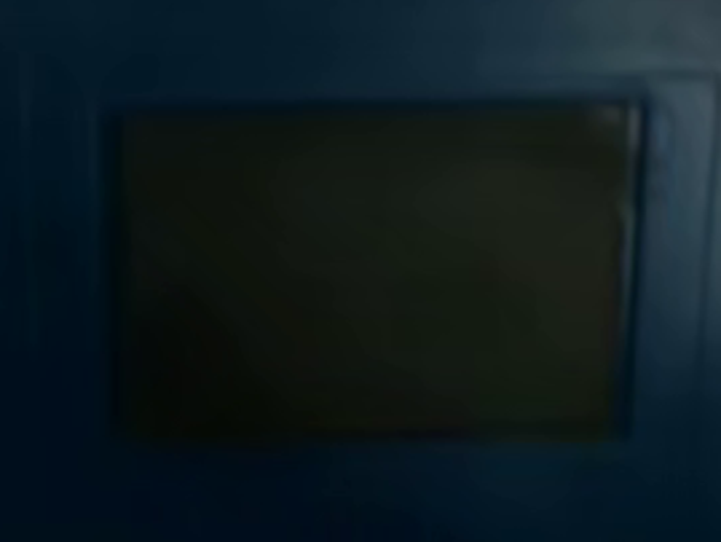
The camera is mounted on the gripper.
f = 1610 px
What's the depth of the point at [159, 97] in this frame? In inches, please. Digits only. 3.9
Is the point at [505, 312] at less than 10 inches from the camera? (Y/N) Y
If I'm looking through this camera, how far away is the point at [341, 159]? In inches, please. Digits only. 4.0
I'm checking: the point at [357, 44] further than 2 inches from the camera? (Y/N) Y
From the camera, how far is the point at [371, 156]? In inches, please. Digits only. 4.0
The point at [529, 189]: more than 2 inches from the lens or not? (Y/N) Y
